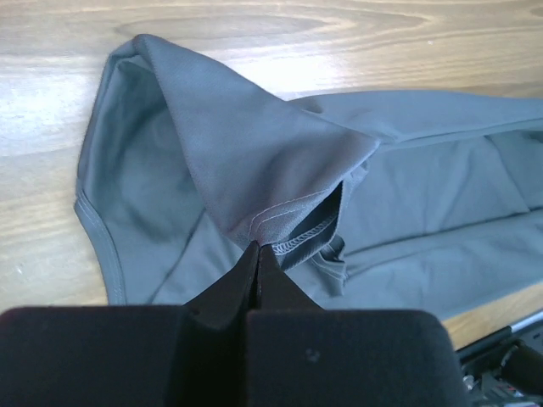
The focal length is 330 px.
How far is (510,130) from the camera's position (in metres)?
0.360

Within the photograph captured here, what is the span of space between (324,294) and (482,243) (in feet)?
0.742

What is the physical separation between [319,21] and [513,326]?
1.629ft

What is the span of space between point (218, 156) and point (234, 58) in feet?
0.285

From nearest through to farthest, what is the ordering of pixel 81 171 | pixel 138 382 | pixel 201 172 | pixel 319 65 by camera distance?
pixel 138 382
pixel 201 172
pixel 81 171
pixel 319 65

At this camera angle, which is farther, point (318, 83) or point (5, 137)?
point (318, 83)

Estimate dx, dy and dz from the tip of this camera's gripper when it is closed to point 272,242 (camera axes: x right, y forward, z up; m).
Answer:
(0.006, 0.004, 0.003)

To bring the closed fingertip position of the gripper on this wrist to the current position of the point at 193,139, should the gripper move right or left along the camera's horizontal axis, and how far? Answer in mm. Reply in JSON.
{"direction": "left", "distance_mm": 43}

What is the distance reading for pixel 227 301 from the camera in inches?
3.22

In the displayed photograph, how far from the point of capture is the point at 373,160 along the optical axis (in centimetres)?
31.2

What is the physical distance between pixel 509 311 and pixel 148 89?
21.03 inches

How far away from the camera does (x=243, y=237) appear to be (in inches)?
6.14

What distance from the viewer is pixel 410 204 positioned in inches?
13.46

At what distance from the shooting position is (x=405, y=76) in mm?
305

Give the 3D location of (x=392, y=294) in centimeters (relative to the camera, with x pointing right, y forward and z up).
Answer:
(13.0, 36.1, -9.5)

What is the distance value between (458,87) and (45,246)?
39.0cm

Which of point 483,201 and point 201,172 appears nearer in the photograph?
point 201,172

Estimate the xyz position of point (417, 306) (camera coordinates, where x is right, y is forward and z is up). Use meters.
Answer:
(0.166, 0.384, -0.115)

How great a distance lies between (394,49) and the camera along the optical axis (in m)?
0.294

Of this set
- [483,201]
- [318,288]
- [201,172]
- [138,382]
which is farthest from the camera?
[483,201]

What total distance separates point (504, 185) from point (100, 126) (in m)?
0.431

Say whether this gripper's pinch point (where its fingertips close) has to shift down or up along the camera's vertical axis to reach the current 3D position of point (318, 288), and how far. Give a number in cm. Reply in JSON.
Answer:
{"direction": "down", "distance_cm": 5.8}

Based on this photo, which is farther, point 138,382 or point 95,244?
point 95,244

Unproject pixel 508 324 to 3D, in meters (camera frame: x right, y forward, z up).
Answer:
(0.338, 0.472, -0.168)

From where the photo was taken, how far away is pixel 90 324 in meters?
0.033

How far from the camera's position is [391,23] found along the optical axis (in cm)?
28.7

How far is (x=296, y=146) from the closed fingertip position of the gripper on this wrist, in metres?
0.093
